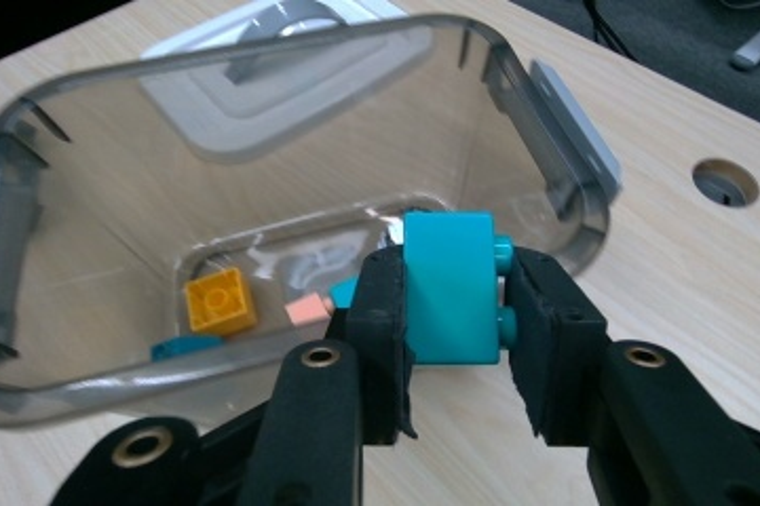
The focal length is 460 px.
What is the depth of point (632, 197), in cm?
34.4
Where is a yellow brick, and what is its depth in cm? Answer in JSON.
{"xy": [218, 292], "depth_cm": 27.6}
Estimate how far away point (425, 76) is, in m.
0.262
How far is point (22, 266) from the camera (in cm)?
18.3
